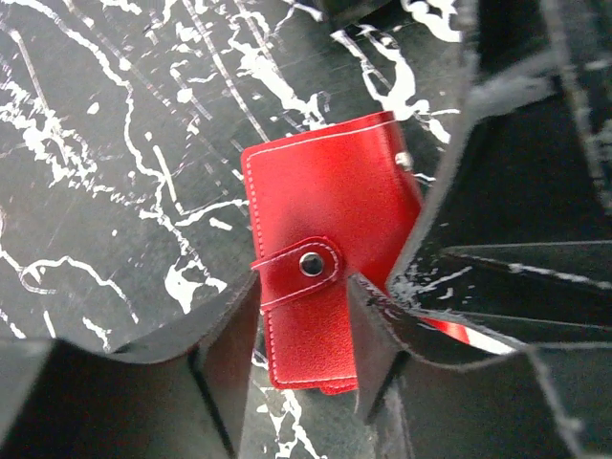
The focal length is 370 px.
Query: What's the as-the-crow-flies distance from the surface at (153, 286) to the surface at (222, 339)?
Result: 10.2 centimeters
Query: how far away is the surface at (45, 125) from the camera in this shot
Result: 18.9 centimeters
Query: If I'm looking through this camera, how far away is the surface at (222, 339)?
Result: 9.2 centimeters
